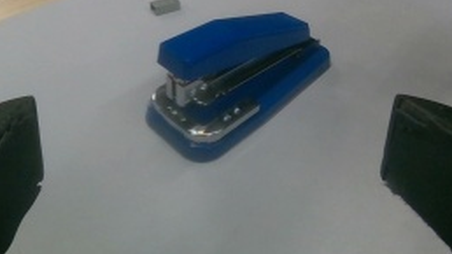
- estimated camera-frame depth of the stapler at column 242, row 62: 0.215 meters
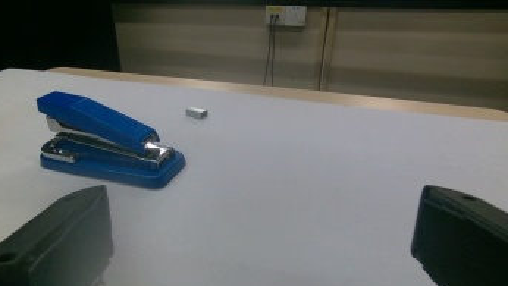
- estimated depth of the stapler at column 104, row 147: 0.276 meters
